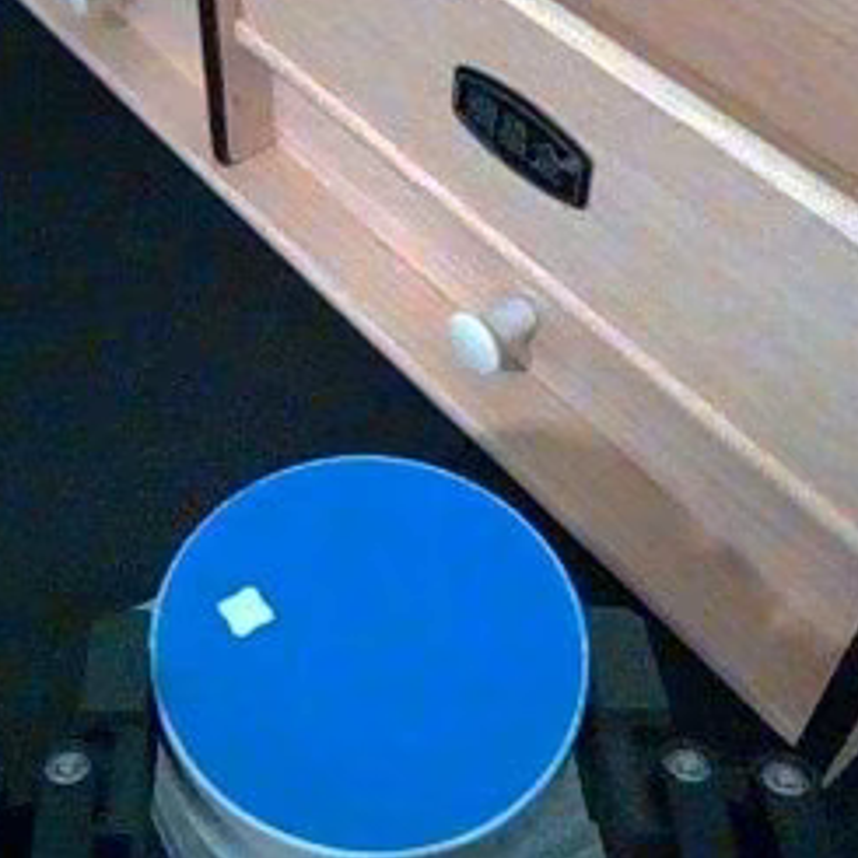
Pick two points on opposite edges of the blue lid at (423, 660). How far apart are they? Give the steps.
Real span: about 4.6 cm
Edge pixels: (152, 660), (586, 660)
Apparent span = 586 - 152 = 434 px
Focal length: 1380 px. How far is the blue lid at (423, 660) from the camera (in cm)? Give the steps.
Distance = focal length * real span / apparent span = 1380 * 4.6 / 434 = 14.6 cm
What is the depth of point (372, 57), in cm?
23.9
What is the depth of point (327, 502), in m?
0.156
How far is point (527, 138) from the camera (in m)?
0.210
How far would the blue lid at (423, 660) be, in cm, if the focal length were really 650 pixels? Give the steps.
Distance = focal length * real span / apparent span = 650 * 4.6 / 434 = 6.9 cm
